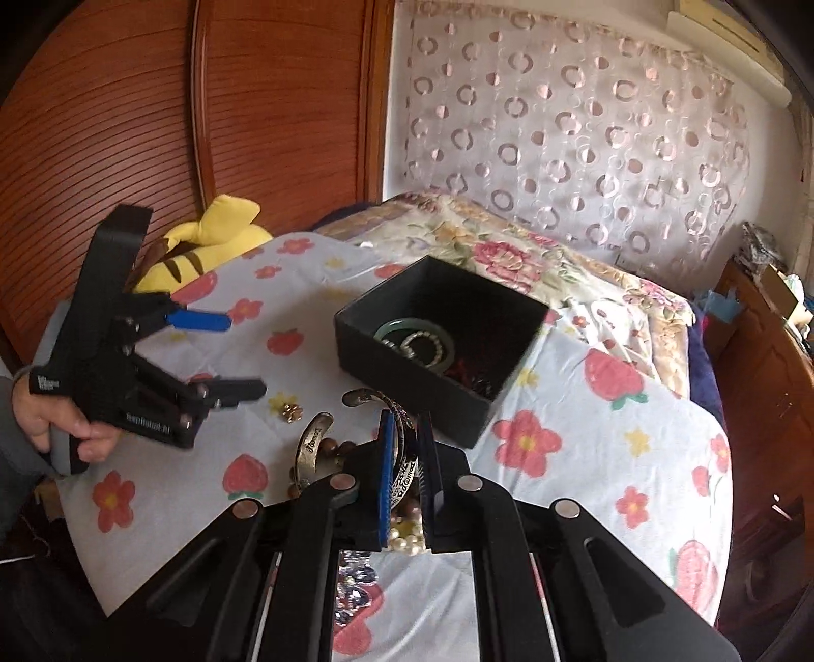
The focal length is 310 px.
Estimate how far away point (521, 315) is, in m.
0.260
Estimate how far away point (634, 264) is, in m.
1.553
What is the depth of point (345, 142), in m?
1.038
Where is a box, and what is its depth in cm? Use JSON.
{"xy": [490, 320], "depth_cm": 28.1}
